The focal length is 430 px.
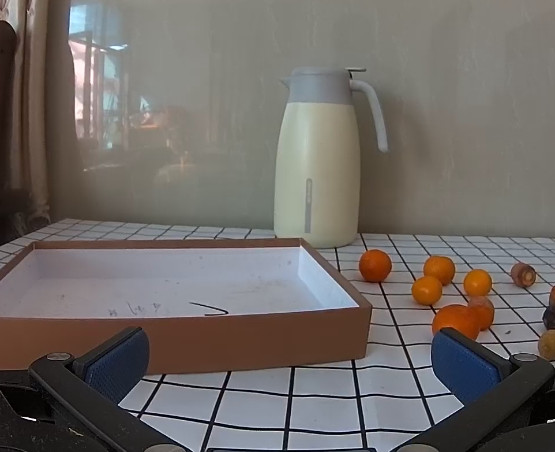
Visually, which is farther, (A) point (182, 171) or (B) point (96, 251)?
(A) point (182, 171)

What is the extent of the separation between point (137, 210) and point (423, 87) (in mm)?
593

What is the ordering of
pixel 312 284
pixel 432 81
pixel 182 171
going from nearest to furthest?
1. pixel 312 284
2. pixel 432 81
3. pixel 182 171

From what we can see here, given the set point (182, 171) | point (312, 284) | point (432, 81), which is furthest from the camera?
point (182, 171)

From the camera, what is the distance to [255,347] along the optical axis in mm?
319

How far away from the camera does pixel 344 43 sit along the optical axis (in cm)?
72.7

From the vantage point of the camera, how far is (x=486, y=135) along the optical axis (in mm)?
733

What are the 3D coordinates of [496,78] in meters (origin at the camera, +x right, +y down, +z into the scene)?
(0.412, -0.279, 0.709)

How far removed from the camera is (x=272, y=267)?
524 millimetres

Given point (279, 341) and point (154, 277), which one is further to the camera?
point (154, 277)

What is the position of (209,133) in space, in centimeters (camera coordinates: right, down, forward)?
(-12.6, -17.1, 78.3)

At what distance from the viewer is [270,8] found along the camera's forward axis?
0.73m

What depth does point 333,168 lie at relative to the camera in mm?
633

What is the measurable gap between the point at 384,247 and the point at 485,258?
16.3 cm

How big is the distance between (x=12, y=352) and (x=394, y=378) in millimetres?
295

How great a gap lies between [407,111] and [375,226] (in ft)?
0.72

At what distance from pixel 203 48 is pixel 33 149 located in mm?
401

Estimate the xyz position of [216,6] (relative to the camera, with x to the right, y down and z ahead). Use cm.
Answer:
(-11.7, -41.1, 73.4)

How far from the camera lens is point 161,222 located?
32.44 inches

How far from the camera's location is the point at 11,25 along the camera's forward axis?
2.310 ft

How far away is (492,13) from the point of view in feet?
2.24

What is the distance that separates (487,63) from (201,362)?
726 mm

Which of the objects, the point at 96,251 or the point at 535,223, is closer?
the point at 96,251
